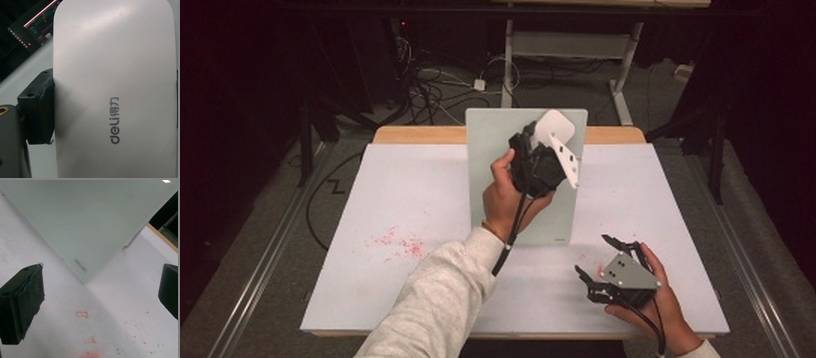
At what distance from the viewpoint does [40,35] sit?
119.4 cm

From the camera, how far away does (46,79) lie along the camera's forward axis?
9.5 cm

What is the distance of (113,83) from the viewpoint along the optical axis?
92 mm

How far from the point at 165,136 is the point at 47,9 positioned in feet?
4.132

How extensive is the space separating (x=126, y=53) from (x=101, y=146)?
0.183ft

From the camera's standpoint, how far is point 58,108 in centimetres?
9.6

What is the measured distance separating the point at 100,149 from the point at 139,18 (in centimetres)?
8.0

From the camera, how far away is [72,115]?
0.311ft

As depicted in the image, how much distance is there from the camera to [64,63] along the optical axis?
9.6cm

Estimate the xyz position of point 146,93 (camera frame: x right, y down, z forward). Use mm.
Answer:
(33, 3, 90)

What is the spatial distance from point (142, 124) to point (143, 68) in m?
0.032

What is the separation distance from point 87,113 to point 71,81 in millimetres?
21

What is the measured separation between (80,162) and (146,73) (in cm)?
6.5

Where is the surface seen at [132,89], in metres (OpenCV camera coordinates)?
(0.025, 0.000, 0.091)

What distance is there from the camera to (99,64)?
9.3 centimetres

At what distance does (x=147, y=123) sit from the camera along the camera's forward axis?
0.090 metres

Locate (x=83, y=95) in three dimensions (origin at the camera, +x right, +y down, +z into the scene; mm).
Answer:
(-3, 4, 94)

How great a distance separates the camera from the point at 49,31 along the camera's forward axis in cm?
119.1
